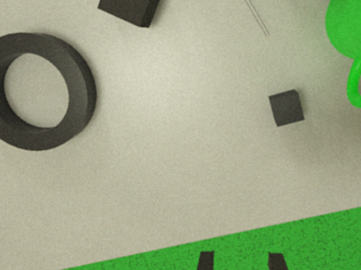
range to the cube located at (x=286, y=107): 335 millimeters.
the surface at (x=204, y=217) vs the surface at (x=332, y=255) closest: The surface at (x=204, y=217).
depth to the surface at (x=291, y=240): 1069 millimeters.
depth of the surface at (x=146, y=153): 393 millimeters.
